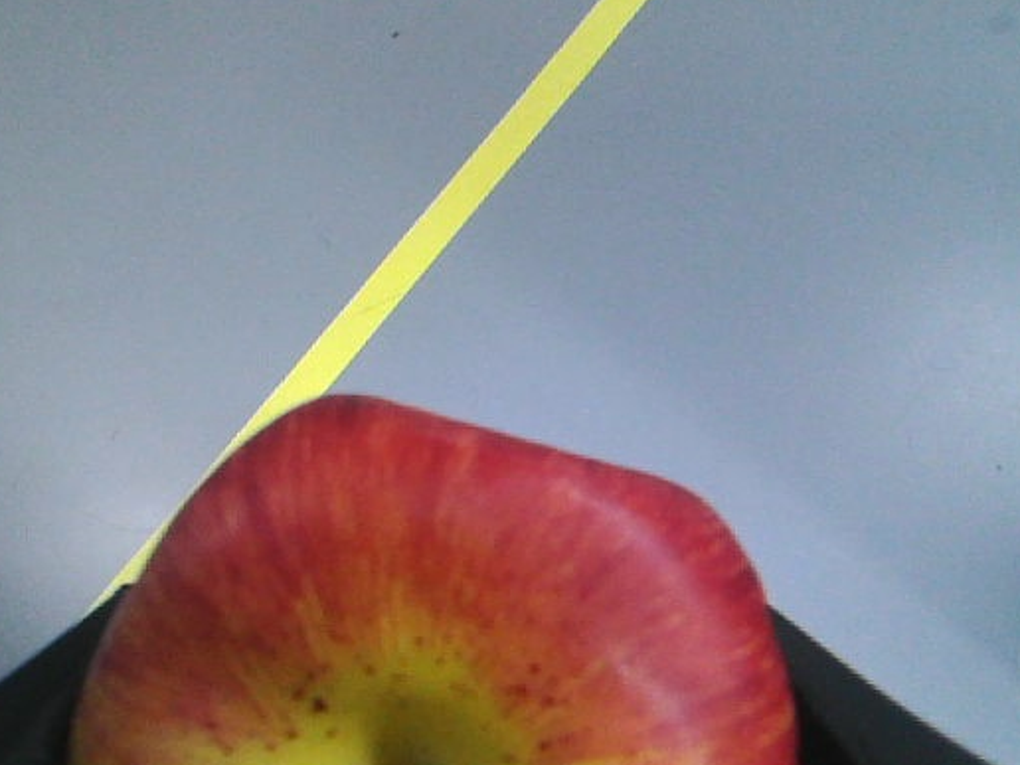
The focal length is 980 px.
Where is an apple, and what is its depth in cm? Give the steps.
Pixel: (427, 643)
Edge pixels: (97, 658), (779, 658)
Span in the image = 779 − 97 = 682 px
Actual span ≈ 6.0 cm
Depth = focal length × actual span ÷ span in the image = 980 × 6.0 ÷ 682 = 8.6 cm
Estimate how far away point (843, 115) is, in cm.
126.7
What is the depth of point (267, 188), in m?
1.346
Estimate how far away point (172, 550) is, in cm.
8.7
